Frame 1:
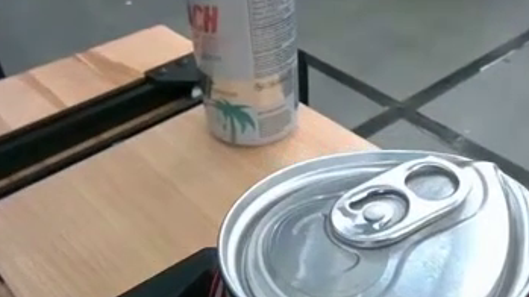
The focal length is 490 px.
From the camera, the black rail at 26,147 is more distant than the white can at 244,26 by 115 mm.
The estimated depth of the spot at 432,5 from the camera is 2567 mm.
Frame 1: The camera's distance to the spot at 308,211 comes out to 90 mm.
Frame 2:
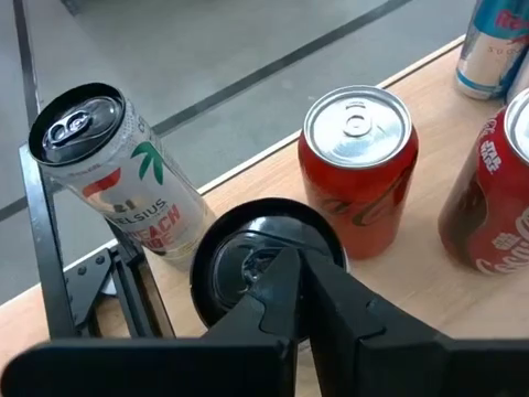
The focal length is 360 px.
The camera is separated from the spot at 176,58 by 1906 mm.
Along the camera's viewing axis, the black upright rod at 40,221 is 180 mm out.
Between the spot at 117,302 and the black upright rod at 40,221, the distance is 180 mm.
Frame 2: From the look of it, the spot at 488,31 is 266 mm from the camera.
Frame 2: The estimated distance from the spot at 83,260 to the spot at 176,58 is 1776 mm.
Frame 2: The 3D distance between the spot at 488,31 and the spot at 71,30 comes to 2637 mm.
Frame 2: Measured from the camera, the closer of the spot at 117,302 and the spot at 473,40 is the spot at 473,40.
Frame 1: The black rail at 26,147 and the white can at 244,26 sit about 200 mm from each other.
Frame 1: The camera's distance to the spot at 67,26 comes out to 2508 mm.
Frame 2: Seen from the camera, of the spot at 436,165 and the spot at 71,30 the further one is the spot at 71,30.
